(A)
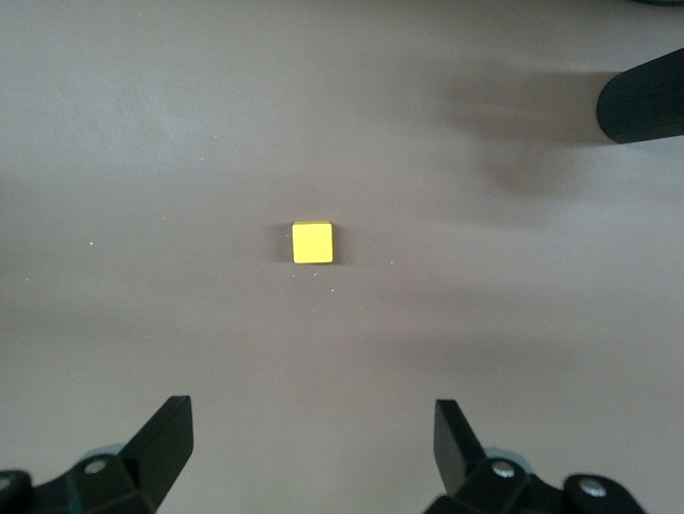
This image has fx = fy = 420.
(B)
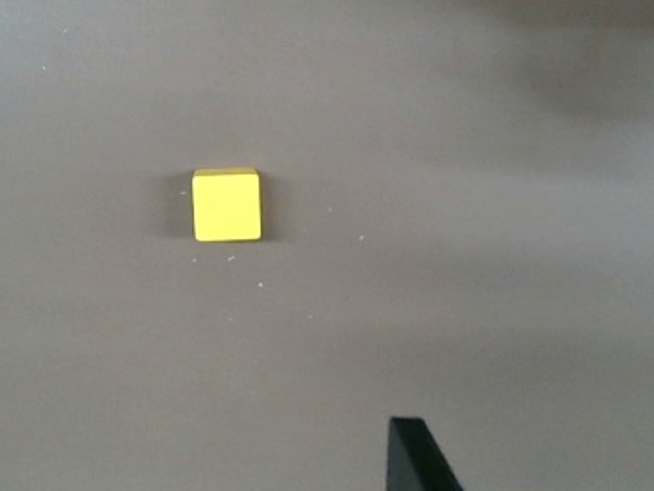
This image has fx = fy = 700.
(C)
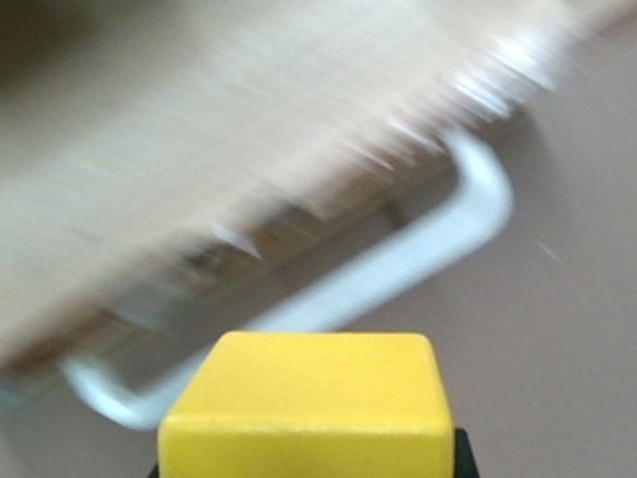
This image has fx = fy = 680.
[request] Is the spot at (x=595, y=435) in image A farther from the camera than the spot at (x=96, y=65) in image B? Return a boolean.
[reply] True
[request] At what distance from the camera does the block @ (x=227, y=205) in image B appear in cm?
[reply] 52.1
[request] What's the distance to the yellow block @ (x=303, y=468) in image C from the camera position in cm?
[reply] 13.3
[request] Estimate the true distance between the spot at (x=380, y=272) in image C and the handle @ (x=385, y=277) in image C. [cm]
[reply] 0.4
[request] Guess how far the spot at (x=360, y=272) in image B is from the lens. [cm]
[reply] 59.6
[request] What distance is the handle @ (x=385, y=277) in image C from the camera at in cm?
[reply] 38.4
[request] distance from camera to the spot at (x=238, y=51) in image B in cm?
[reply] 54.3
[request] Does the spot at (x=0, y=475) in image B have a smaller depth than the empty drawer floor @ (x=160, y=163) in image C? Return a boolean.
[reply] False
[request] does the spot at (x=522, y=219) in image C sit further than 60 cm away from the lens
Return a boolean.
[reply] False
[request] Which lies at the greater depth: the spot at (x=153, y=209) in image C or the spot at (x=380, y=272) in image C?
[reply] spot at (x=380, y=272) in image C
